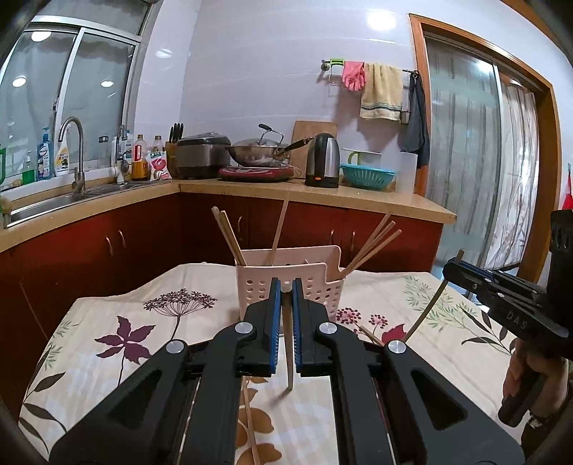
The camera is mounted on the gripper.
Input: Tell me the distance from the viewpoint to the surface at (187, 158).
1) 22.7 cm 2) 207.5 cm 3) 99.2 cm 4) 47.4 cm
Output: 3
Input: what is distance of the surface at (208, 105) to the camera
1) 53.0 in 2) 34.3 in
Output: 1
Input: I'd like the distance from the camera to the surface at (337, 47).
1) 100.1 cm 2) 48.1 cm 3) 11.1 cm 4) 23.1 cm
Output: 1
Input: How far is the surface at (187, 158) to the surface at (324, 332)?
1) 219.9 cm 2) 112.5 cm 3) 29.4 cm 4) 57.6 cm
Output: 2
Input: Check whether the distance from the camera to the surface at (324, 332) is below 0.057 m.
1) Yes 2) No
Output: 2
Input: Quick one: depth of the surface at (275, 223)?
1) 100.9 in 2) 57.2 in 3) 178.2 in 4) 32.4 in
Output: 4
